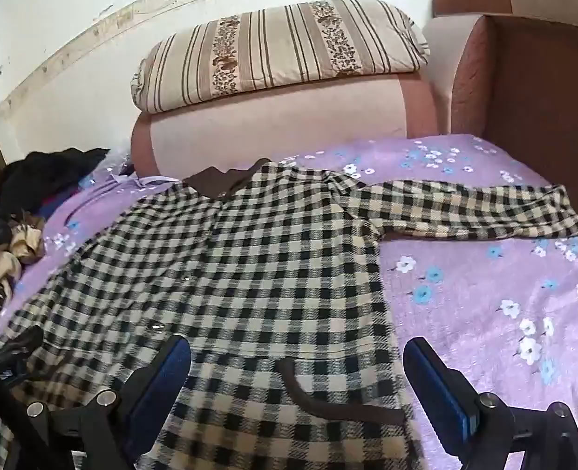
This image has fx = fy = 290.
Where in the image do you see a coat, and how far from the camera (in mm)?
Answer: (255, 264), 337 mm
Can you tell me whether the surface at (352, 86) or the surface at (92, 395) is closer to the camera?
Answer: The surface at (92, 395)
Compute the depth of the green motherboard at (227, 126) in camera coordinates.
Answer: I don't see the green motherboard anywhere in the frame.
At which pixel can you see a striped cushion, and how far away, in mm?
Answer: (283, 49), 569 mm
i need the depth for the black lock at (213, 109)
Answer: This image doesn't seem to have a black lock in it.
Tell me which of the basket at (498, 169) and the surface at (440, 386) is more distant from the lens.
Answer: I can't find the basket in this picture.
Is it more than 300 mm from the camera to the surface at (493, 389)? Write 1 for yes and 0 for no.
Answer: 0
